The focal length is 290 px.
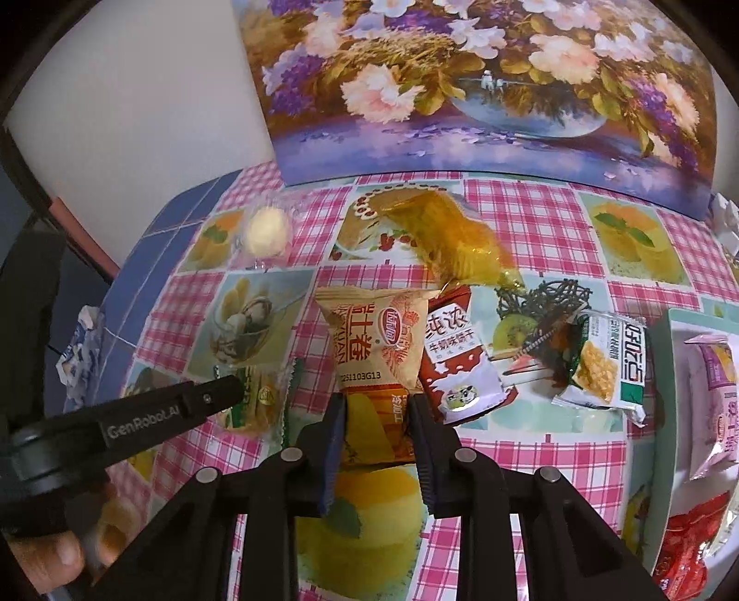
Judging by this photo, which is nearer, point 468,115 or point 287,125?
point 468,115

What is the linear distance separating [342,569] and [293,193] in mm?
386

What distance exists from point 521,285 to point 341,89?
273 mm

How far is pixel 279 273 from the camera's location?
25.7 cm

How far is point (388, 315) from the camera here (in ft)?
0.405

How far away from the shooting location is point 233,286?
0.268 meters

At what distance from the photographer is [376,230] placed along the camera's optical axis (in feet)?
0.820

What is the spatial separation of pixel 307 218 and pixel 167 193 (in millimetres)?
557

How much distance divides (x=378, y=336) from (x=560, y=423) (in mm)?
124

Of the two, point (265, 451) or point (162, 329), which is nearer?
point (265, 451)

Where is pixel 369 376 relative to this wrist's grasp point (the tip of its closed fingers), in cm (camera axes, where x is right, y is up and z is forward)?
(-0.3, 1.6, -1.4)

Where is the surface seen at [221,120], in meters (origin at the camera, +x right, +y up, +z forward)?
(-0.279, 0.375, 0.360)

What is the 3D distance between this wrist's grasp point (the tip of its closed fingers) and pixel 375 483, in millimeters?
60

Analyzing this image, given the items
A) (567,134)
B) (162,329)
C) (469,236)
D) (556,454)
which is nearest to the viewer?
(556,454)

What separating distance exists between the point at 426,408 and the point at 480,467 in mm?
36

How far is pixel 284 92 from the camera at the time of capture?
0.239m

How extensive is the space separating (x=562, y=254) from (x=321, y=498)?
23.5 centimetres

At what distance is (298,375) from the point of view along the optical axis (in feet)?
0.652

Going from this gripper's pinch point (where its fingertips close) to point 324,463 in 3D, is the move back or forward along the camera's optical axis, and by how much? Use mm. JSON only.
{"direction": "back", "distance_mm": 55}

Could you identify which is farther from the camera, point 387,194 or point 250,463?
point 387,194

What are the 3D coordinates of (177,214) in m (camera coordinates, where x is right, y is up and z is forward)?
(-0.401, 0.226, 0.444)

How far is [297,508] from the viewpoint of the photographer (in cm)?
6.1

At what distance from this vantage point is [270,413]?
17.5cm

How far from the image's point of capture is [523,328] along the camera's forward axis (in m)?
0.173

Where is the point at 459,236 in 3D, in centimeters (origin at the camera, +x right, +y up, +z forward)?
(5.4, 5.7, 16.8)

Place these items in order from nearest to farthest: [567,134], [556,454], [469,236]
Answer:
[556,454] < [469,236] < [567,134]

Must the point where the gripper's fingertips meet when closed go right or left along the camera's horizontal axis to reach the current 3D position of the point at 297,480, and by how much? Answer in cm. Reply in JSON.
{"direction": "left", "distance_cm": 2.2}
